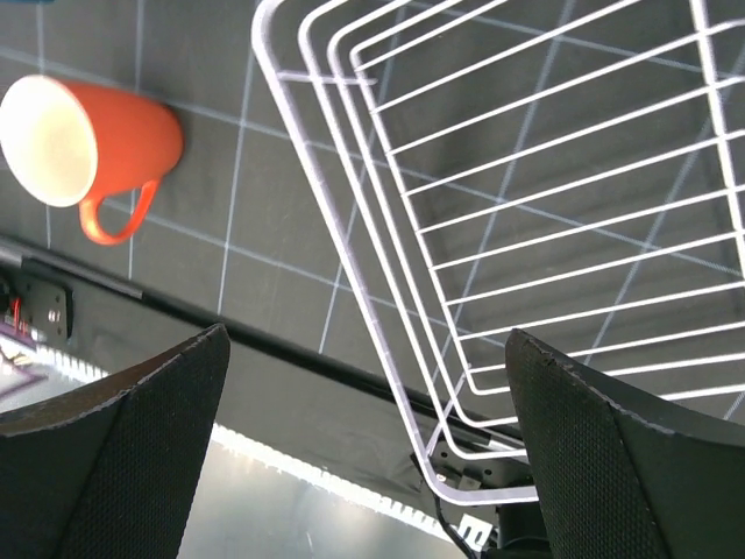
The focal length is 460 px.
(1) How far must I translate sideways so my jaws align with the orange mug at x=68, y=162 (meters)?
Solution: Left 0.230 m.
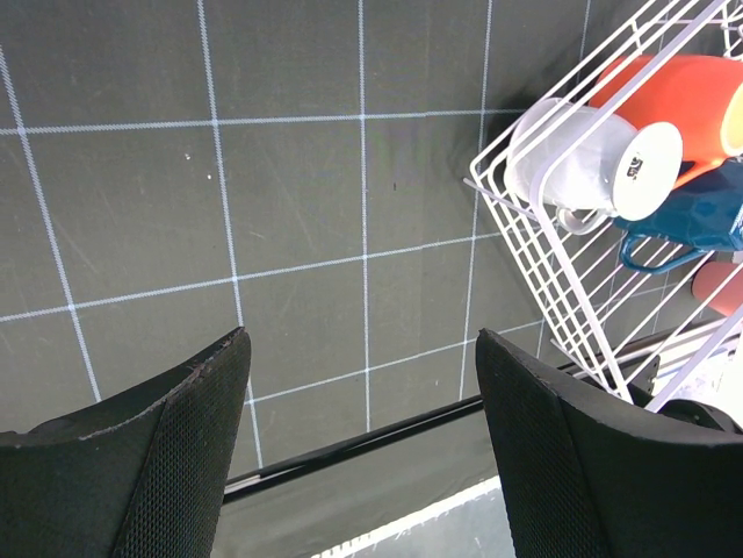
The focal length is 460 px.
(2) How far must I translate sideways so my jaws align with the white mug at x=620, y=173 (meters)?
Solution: Right 0.167 m.
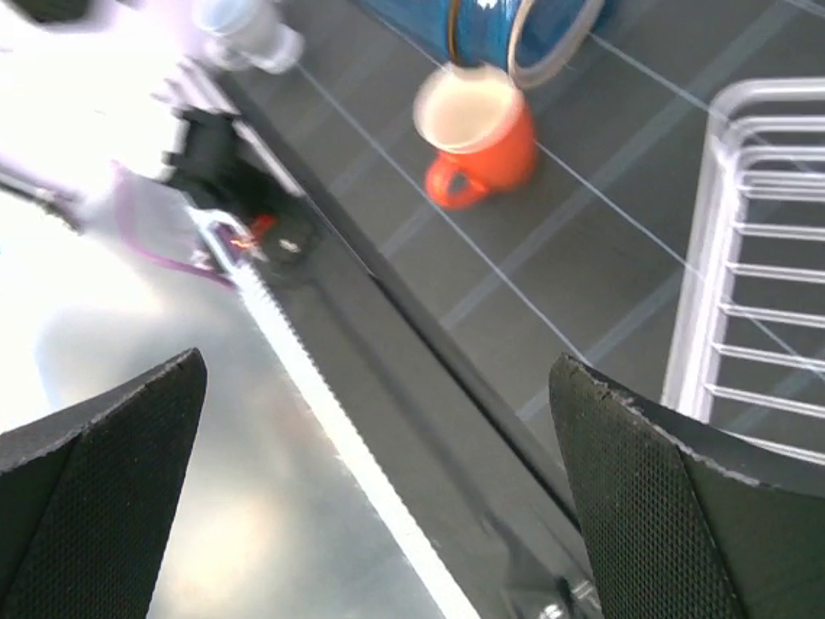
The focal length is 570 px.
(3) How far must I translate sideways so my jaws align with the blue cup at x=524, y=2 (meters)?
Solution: Right 0.042 m.
